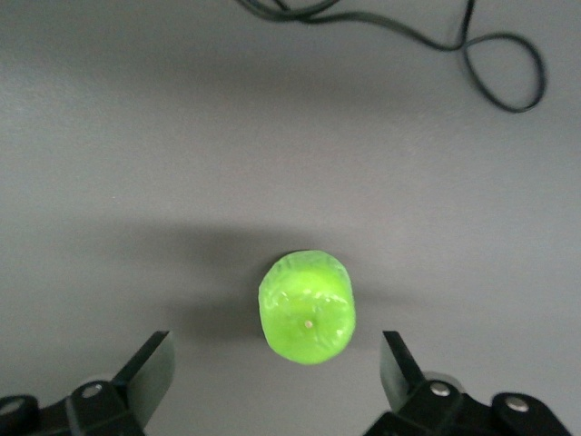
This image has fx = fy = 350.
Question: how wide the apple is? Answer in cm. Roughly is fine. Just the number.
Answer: 6

